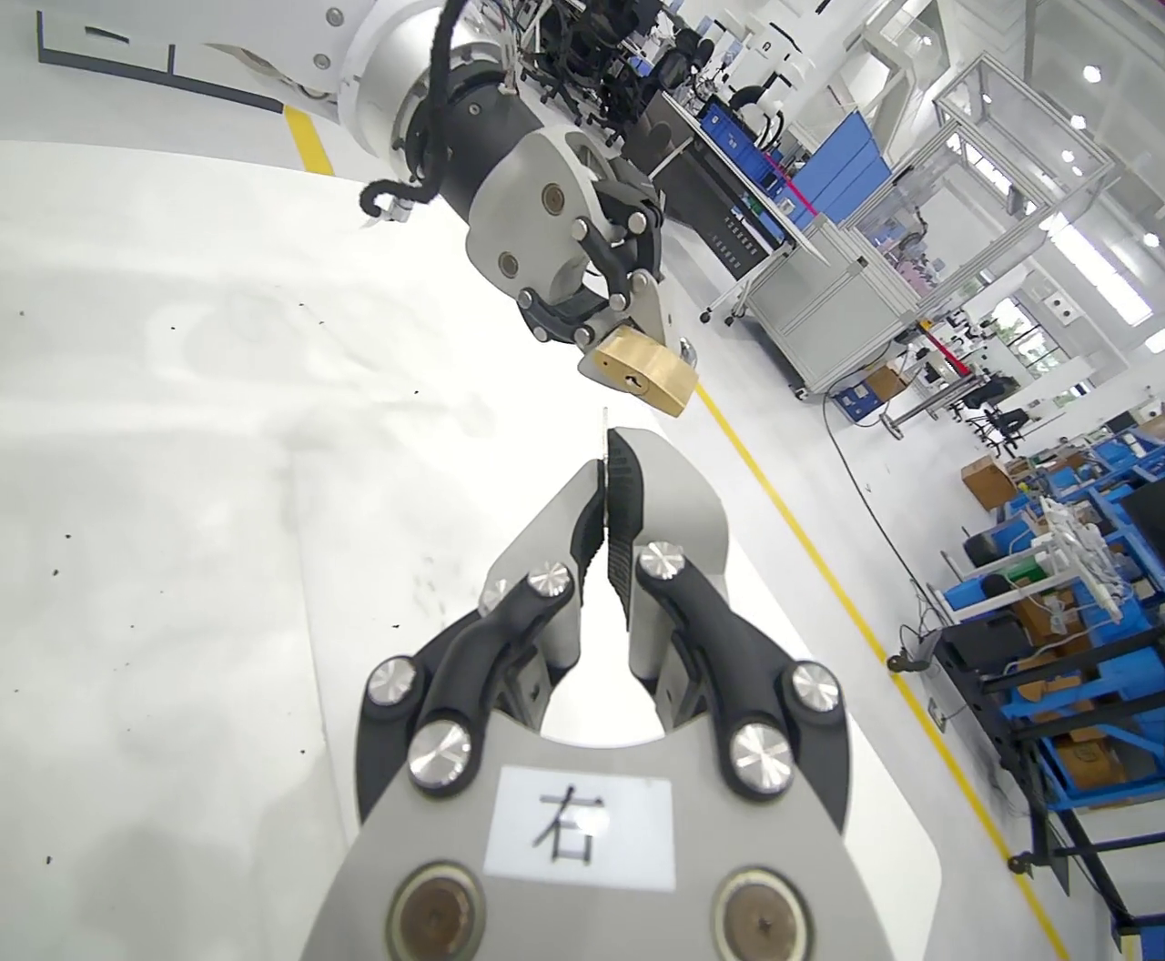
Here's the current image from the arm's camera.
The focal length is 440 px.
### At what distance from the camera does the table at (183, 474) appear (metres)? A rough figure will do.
0.26

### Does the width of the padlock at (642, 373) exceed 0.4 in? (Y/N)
Y

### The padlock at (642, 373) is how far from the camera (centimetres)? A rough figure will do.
19

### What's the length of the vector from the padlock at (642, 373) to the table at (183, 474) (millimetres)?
291

